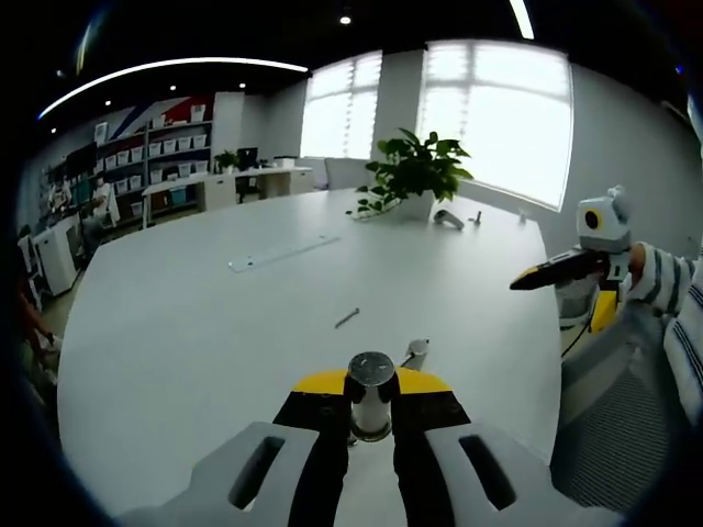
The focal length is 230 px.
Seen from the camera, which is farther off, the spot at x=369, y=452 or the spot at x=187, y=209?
the spot at x=187, y=209
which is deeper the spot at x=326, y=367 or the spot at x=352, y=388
the spot at x=326, y=367
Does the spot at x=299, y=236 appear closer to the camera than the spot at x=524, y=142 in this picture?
yes
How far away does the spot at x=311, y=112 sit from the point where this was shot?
approximately 138.0 inches
